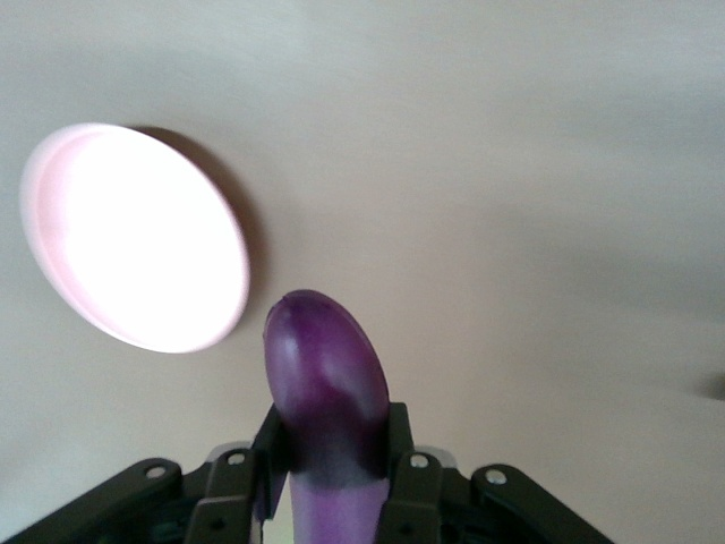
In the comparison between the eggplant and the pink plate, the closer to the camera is the eggplant.
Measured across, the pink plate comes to 20.5 cm.
